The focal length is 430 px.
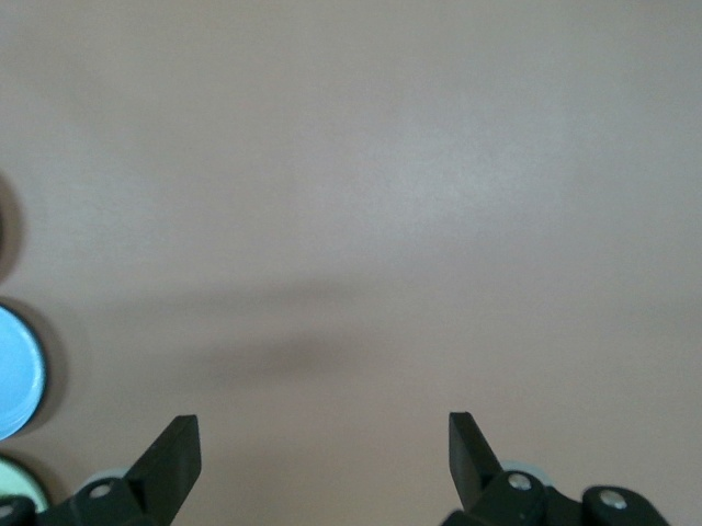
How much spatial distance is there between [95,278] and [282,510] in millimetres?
402

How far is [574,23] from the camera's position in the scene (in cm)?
50.4

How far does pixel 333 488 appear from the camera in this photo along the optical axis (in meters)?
0.57

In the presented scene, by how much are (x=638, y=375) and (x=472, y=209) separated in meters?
0.30

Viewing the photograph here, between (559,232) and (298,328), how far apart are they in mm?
352

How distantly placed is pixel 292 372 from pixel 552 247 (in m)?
0.37

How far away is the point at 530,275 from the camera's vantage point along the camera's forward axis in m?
0.53

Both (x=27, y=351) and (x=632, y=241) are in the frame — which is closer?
(x=632, y=241)

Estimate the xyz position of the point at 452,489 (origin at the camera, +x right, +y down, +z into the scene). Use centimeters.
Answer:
(13.2, 30.0, 56.3)

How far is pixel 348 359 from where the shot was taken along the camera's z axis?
21.83 inches

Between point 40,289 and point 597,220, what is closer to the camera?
point 597,220

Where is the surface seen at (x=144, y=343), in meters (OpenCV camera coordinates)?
(-0.281, 0.106, 0.566)

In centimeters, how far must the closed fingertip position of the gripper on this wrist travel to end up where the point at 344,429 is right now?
43.0

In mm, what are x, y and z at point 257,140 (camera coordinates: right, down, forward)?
(-122, -157, 535)

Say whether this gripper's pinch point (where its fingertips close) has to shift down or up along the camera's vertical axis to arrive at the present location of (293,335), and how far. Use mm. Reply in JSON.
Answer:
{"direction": "down", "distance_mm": 33}

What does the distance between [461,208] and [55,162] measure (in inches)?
20.83

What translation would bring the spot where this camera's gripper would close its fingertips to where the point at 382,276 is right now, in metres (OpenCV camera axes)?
(0.047, -0.044, 0.379)

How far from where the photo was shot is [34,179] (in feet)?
1.82

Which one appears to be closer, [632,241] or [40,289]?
[632,241]

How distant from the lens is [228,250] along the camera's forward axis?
550 millimetres

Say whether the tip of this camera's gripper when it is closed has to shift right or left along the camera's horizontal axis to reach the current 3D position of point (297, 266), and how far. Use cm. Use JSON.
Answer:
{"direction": "left", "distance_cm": 6.1}

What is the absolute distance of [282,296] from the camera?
1.809 feet

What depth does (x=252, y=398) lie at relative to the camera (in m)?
0.56

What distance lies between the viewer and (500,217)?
529 mm

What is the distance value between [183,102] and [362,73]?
0.751ft
